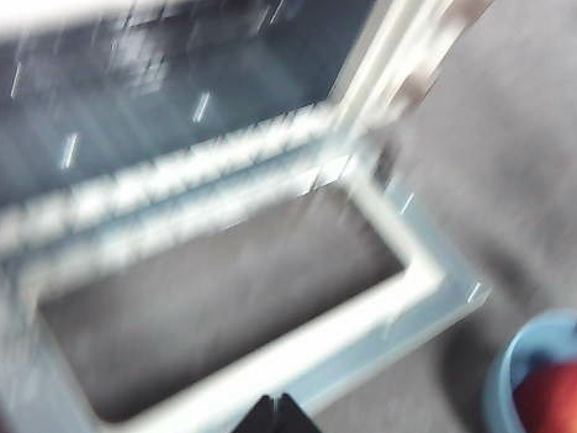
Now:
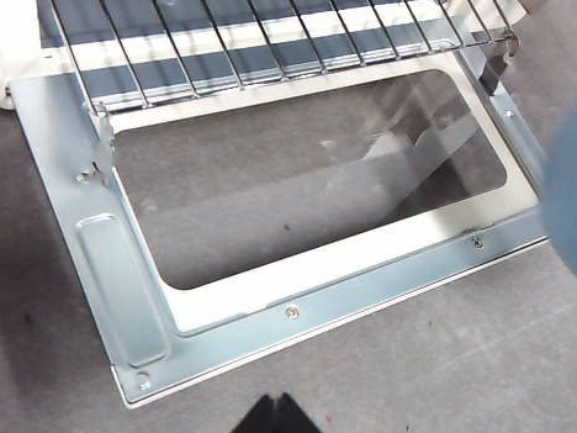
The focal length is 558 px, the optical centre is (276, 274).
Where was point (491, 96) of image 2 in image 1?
[379, 199]
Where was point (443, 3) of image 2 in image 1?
[326, 123]
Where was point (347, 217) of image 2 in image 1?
[265, 324]
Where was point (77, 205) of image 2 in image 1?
[10, 374]
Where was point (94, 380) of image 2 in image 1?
out of view
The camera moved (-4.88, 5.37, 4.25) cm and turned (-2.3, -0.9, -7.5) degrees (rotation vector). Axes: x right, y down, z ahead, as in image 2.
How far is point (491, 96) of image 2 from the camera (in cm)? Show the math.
Same point in image 1: (379, 199)
Lens distortion: small
With the camera's turn undone = (379, 199) rotated by (2.3, 0.9, 7.5) degrees = (399, 191)
Shift in y = 191 − 96 = 95 px
Pixels from centre = 191 − 274 = -83 px
Depth = (focal length × move down − pixels from centre × move ahead) / shift = (558 × 5.37 − (-83) × 4.25) / 95 = (2996.46 − (-352.75)) / 95 = 3349.21 / 95 = 35.3 cm
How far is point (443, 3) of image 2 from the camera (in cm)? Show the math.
Same point in image 1: (326, 123)
Lens distortion: small
With the camera's turn undone = (326, 123) rotated by (2.3, 0.9, 7.5) degrees = (356, 107)
Shift in y = 107 − 3 = 104 px
Pixels from centre = 107 − 274 = -167 px
Depth = (focal length × move down − pixels from centre × move ahead) / shift = (558 × 5.37 − (-167) × 4.25) / 104 = (2996.46 − (-709.75)) / 104 = 3706.21 / 104 = 35.6 cm
